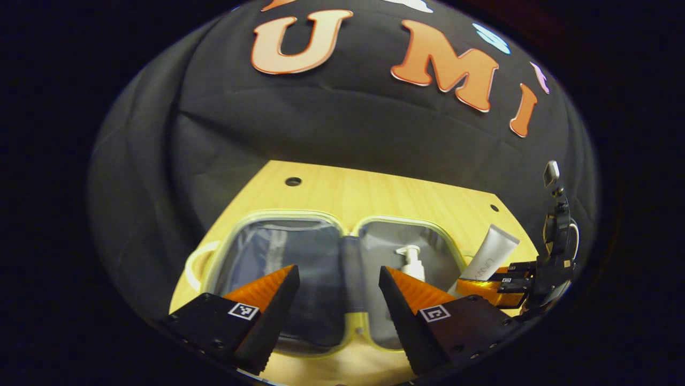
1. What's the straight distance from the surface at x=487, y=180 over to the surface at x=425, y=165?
About 13.9 in, straight-line.
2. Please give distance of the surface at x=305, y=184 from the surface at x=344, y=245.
roughly 13.3 in
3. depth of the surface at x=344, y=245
The surface at x=344, y=245 sits about 10.0 in away.
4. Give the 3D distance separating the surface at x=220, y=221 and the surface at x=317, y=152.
Looks like 16.7 in.
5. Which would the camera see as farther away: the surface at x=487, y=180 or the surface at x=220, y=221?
The surface at x=487, y=180 is the more distant one.
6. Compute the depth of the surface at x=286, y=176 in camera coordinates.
Its depth is about 22.5 in.
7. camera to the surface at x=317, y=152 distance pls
24.1 in.
